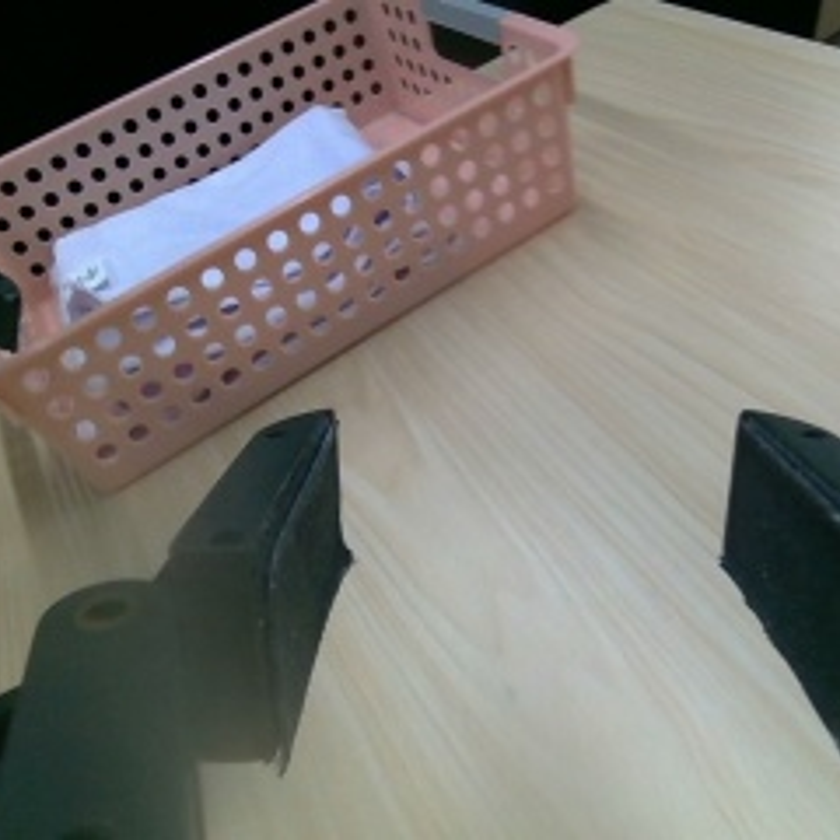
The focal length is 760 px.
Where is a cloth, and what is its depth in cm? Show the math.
Location: (236, 194)
Endpoints: (58, 285), (352, 123)
Size in the image = sqrt((352 - 58)**2 + (285 - 123)**2) = 336 px
Physical size ~ 17.8 cm
Depth = focal length * physical size / size in the image = 760 * 17.8 / 336 = 40.3 cm
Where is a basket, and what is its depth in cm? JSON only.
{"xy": [306, 295], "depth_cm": 33.7}
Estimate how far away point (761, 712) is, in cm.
21.0
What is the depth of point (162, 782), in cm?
4.9
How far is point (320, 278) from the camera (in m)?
0.328
